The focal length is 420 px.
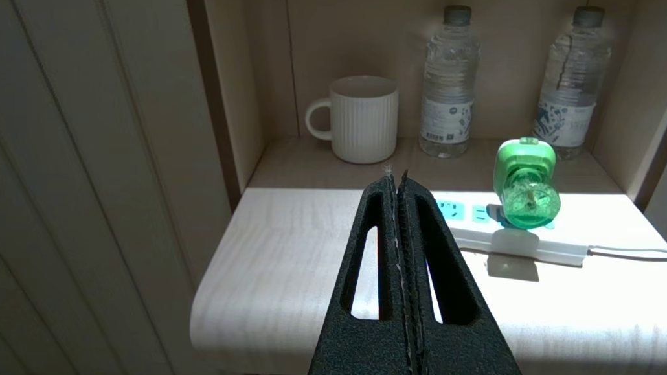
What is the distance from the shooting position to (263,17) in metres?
0.550

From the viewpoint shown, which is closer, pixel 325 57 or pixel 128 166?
pixel 325 57

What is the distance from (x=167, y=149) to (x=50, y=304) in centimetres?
56.0

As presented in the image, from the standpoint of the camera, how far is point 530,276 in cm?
37.6

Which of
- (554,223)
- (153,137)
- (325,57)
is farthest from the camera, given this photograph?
(153,137)

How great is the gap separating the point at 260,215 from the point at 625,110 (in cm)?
44.8

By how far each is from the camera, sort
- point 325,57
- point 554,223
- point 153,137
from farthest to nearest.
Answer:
point 153,137 → point 325,57 → point 554,223

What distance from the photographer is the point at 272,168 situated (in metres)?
0.561

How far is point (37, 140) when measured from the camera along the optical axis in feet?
2.447

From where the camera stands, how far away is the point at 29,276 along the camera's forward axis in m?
0.940

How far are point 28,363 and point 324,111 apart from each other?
1133 millimetres

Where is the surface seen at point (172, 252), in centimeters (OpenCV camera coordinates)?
(-32.0, 13.2, 85.2)

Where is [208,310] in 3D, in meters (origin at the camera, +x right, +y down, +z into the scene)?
(-0.110, 0.109, 0.374)

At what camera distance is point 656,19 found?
16.95 inches

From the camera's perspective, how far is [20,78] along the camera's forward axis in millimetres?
689

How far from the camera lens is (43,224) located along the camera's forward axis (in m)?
0.849

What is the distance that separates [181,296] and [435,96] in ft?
2.293

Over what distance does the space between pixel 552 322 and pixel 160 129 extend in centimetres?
62.6

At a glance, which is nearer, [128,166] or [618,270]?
[618,270]

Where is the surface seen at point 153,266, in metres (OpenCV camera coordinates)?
(-0.368, 0.164, 0.879)

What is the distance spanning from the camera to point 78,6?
618 millimetres

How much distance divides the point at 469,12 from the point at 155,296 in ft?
2.727

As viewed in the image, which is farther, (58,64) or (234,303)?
(58,64)
